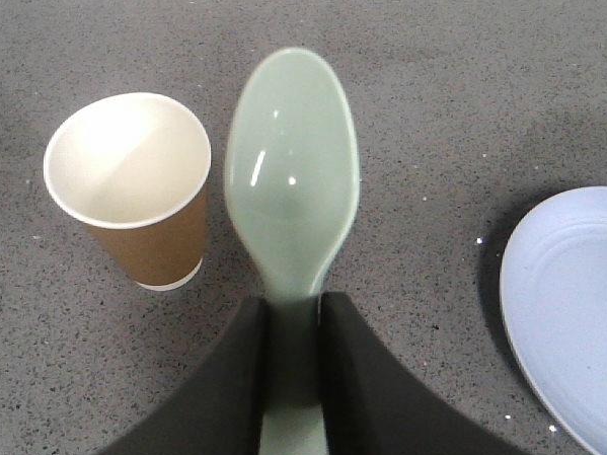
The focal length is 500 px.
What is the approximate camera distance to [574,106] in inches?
19.25

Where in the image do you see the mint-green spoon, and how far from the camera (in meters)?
[293,175], 0.124 meters

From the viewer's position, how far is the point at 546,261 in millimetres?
394

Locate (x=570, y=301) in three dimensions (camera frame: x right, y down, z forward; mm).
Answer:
(198, 55, 383)

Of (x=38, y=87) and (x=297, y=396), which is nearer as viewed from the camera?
(x=297, y=396)

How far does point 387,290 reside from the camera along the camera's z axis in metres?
0.382

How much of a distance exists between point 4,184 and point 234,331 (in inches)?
14.90

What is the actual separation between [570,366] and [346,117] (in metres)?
0.321

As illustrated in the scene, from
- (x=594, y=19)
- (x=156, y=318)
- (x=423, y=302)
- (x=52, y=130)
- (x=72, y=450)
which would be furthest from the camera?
(x=594, y=19)

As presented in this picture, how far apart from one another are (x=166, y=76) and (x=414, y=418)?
45.0cm

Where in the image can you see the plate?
(576,306)

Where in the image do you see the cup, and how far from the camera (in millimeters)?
(135, 184), 330 millimeters

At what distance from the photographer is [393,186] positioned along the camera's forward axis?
0.426m

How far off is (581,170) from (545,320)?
159 millimetres

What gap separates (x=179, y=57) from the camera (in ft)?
1.563

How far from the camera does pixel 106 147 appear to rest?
298 mm

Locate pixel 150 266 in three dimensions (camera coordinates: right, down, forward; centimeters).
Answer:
(-9.5, 2.4, 30.7)

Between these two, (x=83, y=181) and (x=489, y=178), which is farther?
(x=489, y=178)

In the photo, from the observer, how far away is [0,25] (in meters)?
0.475

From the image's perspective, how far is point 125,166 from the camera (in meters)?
0.316
